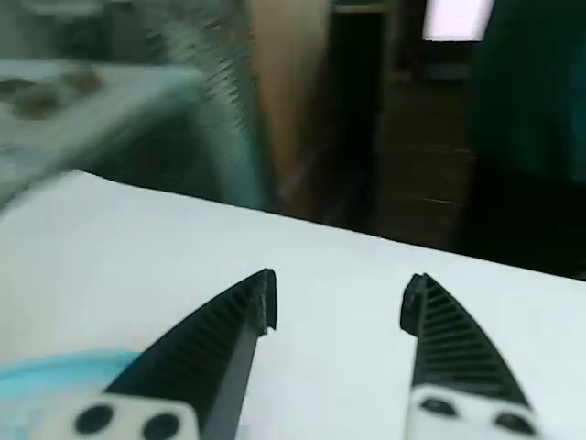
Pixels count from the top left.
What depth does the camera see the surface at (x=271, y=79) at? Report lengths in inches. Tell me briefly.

Maybe 48.1 inches.

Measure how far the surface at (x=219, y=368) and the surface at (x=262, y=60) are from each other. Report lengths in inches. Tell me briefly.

Close to 46.4 inches.

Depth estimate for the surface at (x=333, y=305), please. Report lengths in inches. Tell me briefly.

16.6 inches or so.

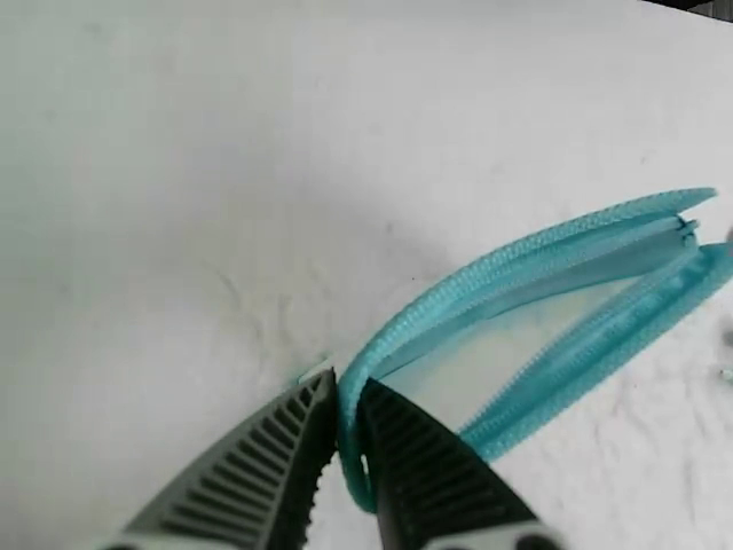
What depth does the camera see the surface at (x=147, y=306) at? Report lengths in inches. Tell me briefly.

Maybe 12.3 inches.

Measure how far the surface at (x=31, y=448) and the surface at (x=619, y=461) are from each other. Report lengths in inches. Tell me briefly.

Close to 13.2 inches.

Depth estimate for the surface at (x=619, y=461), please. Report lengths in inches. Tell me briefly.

11.8 inches or so.

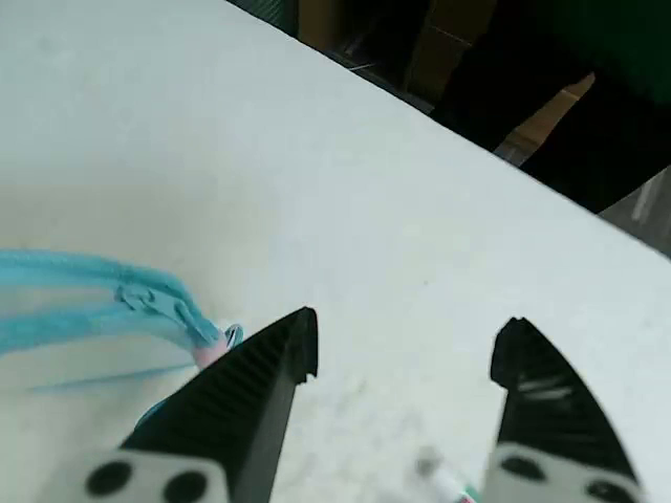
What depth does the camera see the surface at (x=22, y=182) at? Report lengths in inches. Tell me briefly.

Maybe 14.3 inches.

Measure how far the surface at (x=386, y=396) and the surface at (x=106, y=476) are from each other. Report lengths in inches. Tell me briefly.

Close to 11.2 inches.

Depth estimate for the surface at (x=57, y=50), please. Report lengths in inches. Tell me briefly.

16.3 inches or so.

